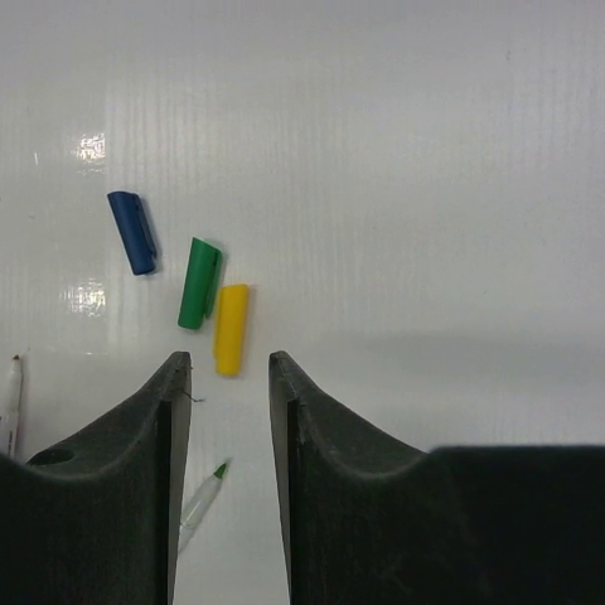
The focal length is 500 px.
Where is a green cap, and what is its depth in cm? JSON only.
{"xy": [206, 257], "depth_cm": 22.6}
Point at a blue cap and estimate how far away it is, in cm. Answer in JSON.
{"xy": [127, 208], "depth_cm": 23.6}
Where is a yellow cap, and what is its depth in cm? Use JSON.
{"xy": [231, 314], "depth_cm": 22.3}
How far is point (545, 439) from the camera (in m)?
0.195
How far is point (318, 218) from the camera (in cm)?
21.8
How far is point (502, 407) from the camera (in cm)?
19.9
